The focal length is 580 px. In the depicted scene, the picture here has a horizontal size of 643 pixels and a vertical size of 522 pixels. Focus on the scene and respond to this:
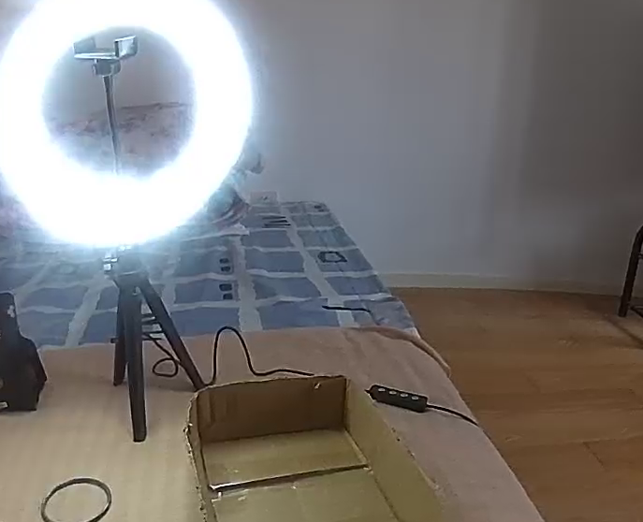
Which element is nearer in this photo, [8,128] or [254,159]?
[8,128]

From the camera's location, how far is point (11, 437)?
56.2 cm

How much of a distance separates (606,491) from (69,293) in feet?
3.690

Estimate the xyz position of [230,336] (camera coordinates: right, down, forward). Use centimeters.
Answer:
(-13.1, 10.6, 81.8)

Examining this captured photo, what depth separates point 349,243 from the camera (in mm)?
1398

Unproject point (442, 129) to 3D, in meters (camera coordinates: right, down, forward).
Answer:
(0.398, -0.459, 1.898)

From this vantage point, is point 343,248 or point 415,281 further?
point 415,281

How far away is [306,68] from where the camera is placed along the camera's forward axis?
177.4 cm

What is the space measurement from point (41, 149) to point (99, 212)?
0.323ft

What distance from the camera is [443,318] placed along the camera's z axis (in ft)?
5.854

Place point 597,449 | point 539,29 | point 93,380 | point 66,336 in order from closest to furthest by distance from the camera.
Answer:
point 93,380 → point 66,336 → point 597,449 → point 539,29

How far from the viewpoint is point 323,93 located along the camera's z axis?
1808 millimetres

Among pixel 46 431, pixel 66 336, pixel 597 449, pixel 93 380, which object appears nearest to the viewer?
pixel 46 431

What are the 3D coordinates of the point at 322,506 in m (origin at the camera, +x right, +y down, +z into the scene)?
(0.000, 0.214, 0.472)

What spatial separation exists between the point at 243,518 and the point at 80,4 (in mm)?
507

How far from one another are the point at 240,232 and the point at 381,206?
652mm

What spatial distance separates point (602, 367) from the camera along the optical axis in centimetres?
151.8

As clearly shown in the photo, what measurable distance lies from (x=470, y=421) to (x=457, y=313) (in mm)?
1226

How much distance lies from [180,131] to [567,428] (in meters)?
1.120

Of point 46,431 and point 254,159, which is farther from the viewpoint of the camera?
point 254,159

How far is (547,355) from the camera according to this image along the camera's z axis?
1.577 meters

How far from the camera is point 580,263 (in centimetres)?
212.0

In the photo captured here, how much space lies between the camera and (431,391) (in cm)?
70.4
